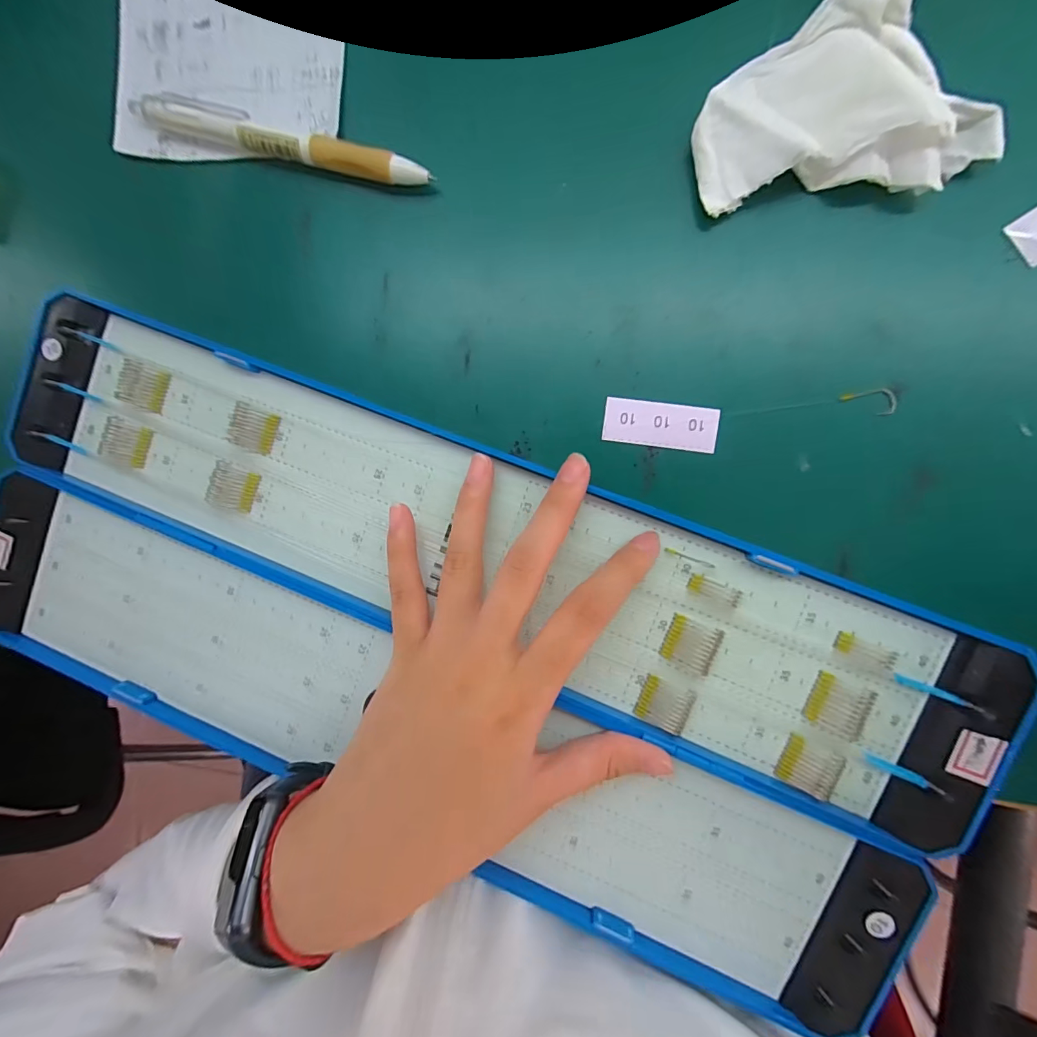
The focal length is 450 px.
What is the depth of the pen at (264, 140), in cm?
19.9
